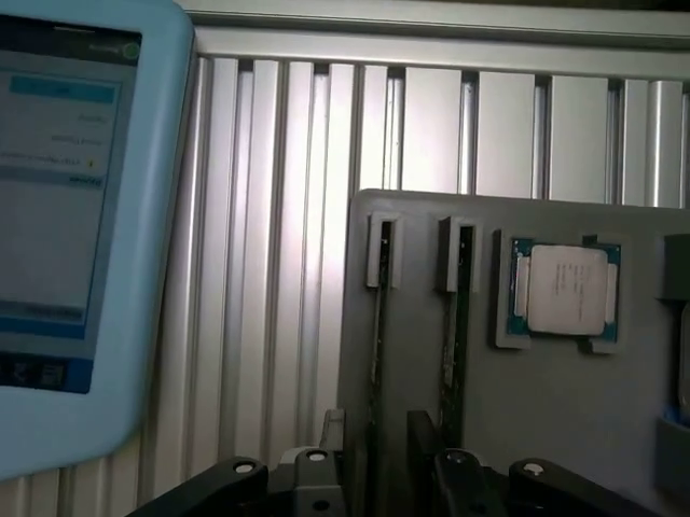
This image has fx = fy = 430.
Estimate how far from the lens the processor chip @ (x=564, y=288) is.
8 inches.
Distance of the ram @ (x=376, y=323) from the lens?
8 inches.
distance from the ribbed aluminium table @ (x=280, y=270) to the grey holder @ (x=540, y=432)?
6 inches.
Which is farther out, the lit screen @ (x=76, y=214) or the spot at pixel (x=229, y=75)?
The spot at pixel (x=229, y=75).
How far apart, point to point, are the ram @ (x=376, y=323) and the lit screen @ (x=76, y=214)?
6 inches.
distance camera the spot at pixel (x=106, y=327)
7 inches.
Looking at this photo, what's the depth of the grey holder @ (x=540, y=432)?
8 inches.
